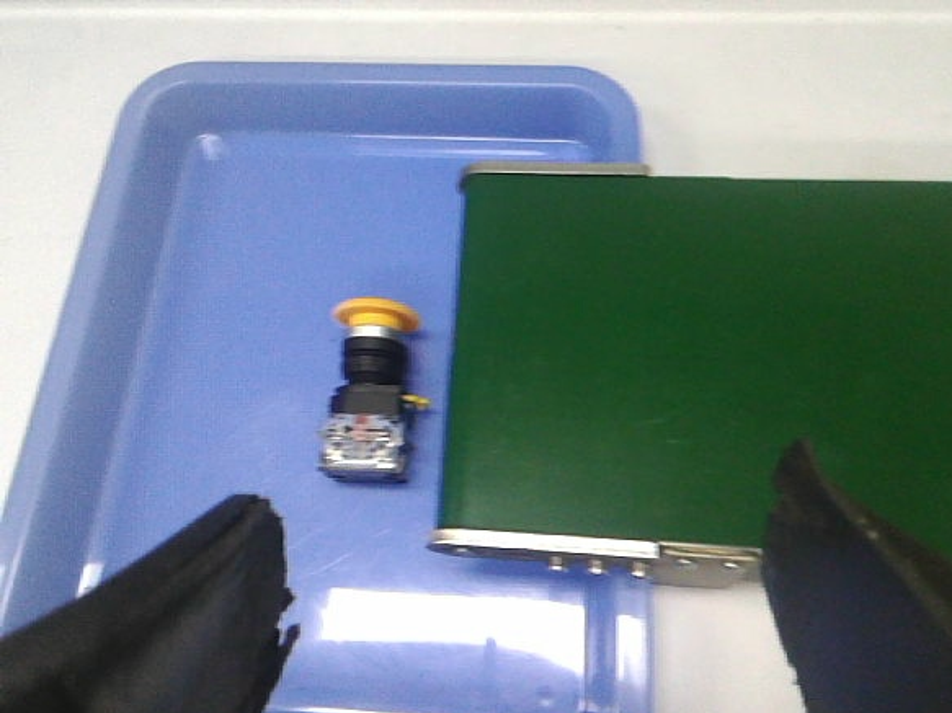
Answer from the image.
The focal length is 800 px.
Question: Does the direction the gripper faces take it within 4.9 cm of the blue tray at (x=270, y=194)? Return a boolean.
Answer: False

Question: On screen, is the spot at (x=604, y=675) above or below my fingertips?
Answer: Below

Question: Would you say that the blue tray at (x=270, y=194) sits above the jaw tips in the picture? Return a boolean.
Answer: True

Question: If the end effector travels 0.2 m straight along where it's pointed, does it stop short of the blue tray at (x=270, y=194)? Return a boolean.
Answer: True

